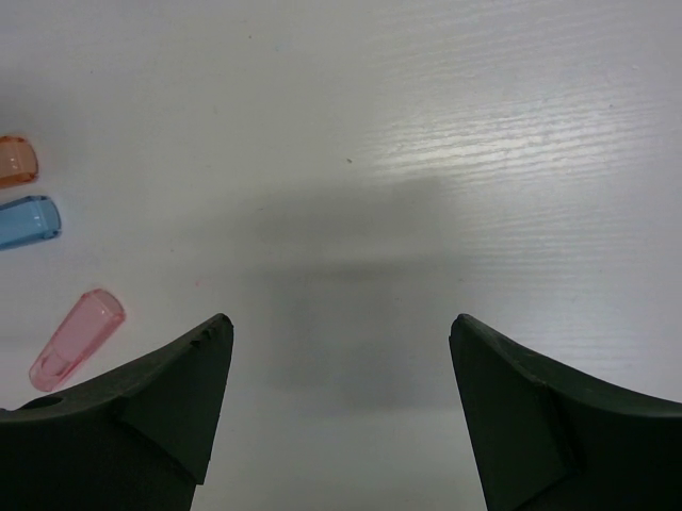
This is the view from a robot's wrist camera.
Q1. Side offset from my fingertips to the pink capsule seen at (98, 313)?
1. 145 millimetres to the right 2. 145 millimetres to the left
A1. 2. 145 millimetres to the left

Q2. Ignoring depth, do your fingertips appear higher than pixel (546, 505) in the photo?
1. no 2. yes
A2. 2. yes

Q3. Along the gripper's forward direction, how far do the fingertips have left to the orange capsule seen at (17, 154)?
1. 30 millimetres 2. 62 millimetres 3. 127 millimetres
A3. 3. 127 millimetres

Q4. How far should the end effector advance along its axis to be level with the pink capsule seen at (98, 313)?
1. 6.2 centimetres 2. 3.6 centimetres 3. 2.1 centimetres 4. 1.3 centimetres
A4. 1. 6.2 centimetres

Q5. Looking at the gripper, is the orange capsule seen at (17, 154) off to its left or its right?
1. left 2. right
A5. 1. left

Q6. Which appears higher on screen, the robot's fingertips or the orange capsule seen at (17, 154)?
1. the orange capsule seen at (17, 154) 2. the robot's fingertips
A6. 1. the orange capsule seen at (17, 154)

